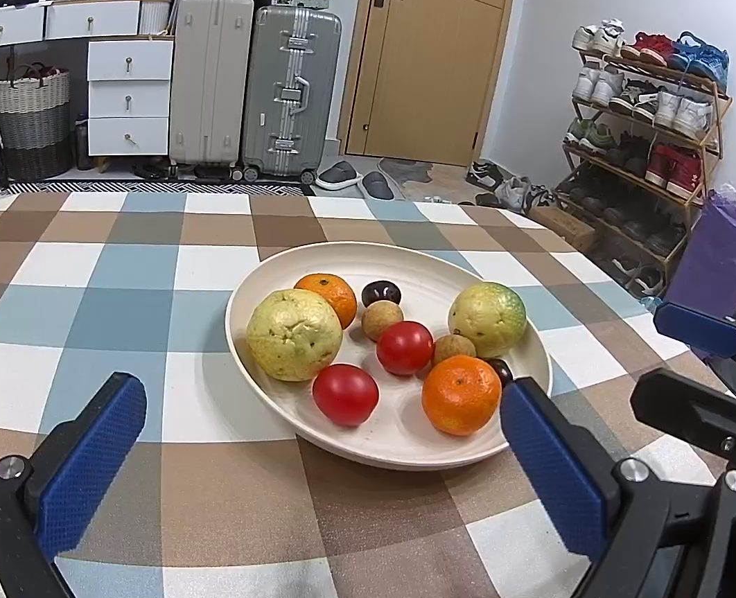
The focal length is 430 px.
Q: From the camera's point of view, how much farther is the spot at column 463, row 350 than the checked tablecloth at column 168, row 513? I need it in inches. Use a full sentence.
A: The extra depth of the spot at column 463, row 350 over the checked tablecloth at column 168, row 513 is 4.0 inches.
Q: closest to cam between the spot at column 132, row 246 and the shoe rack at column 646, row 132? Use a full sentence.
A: For the spot at column 132, row 246 versus the shoe rack at column 646, row 132, closer to the camera is the spot at column 132, row 246.
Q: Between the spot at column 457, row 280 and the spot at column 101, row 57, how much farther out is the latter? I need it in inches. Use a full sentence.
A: The spot at column 101, row 57 is farther from the camera than the spot at column 457, row 280 by 37.2 inches.
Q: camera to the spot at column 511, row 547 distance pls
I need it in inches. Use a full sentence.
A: Along the camera's viewing axis, the spot at column 511, row 547 is 7.2 inches out.
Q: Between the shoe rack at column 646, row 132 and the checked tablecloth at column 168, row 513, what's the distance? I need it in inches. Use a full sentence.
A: The distance of the shoe rack at column 646, row 132 from the checked tablecloth at column 168, row 513 is about 79.1 inches.
